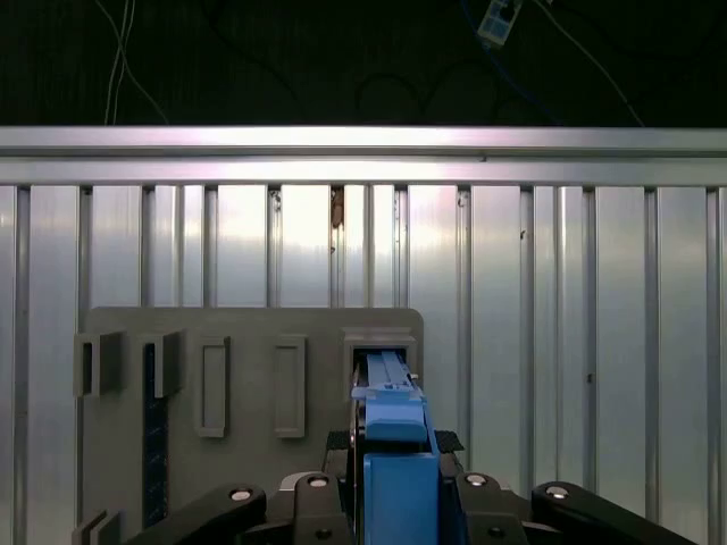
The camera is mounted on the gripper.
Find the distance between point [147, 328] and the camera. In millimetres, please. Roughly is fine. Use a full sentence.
The distance between the lens and point [147, 328] is 274 millimeters.
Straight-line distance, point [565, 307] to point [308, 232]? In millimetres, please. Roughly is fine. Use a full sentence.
Measured in 3D, the distance from point [565, 307] to point [308, 232] is 170 millimeters.
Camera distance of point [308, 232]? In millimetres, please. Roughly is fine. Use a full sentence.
Point [308, 232] appears at a camera distance of 285 millimeters.
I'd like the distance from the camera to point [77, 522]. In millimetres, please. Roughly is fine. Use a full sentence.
Point [77, 522] has a depth from the camera of 279 millimeters.
